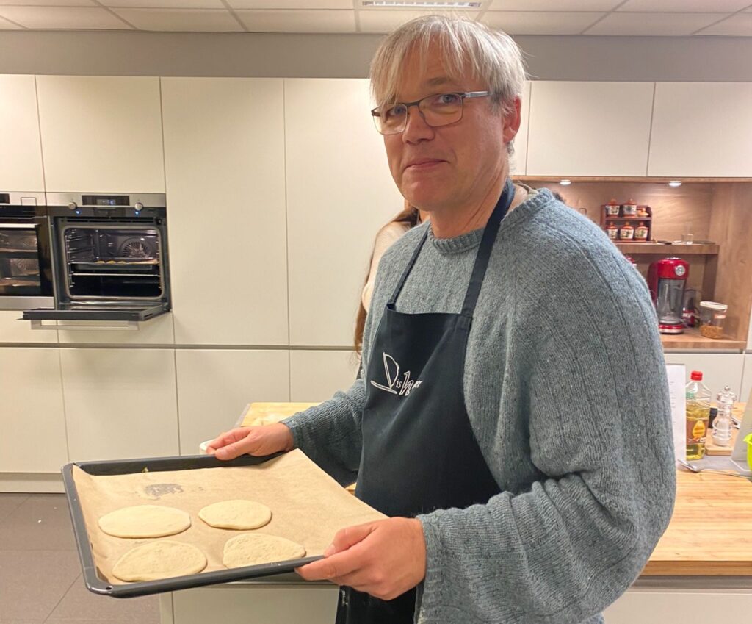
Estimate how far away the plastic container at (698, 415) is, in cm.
157.2
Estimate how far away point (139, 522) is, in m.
0.869
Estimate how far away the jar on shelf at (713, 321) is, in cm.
311.7
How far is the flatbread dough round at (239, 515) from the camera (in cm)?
91.7
